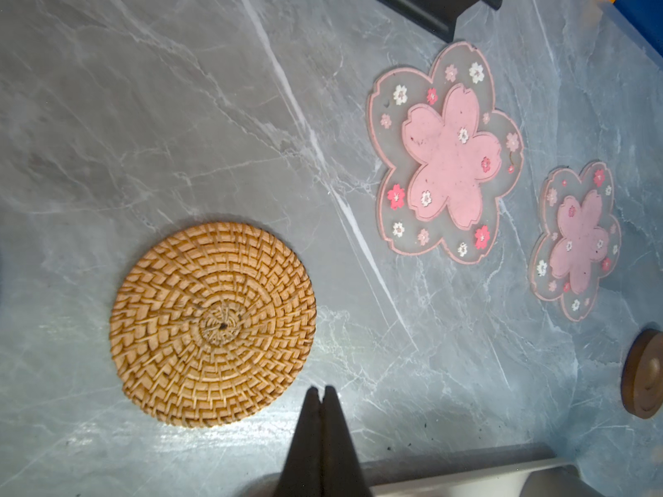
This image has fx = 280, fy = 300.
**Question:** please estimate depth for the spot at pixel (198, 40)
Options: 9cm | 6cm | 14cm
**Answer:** 14cm

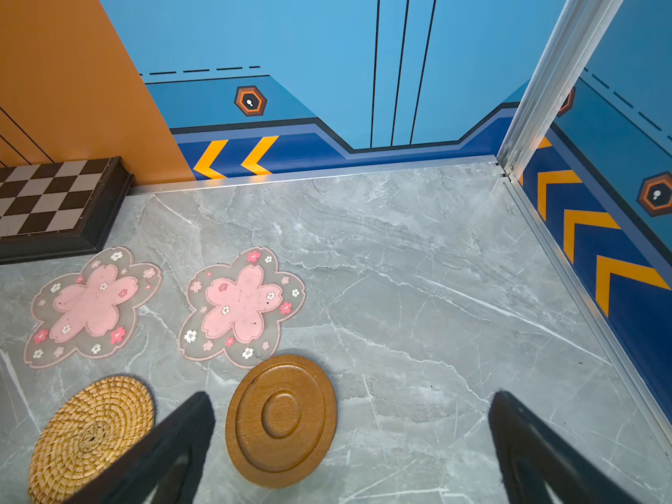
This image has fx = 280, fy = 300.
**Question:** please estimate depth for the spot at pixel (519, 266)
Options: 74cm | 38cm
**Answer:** 38cm

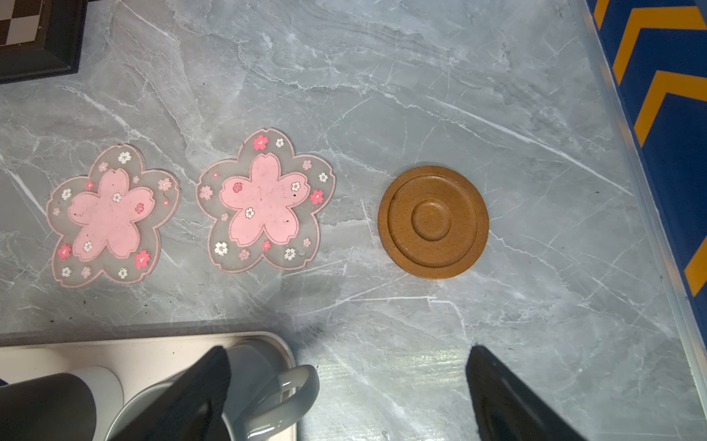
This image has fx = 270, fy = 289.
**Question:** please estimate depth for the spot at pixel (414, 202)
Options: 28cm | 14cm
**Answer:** 28cm

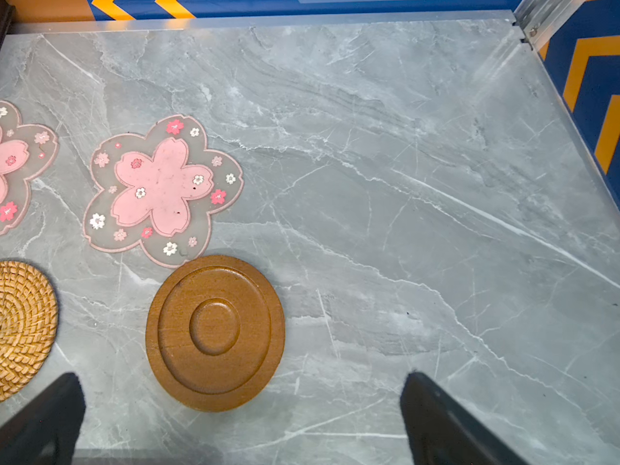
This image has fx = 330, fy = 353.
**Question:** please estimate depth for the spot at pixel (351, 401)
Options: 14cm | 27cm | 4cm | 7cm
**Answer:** 27cm

